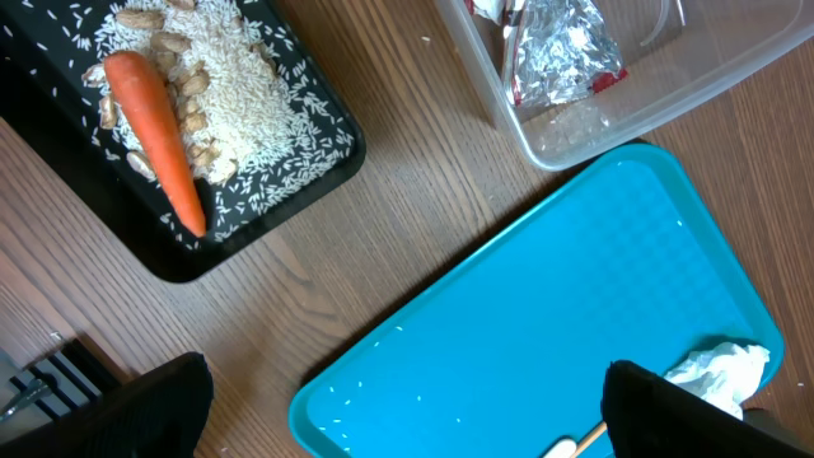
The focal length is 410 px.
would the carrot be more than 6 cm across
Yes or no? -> No.
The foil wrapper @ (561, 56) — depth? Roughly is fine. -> 28 cm.
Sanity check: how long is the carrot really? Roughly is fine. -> 13 cm.
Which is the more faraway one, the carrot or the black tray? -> The black tray.
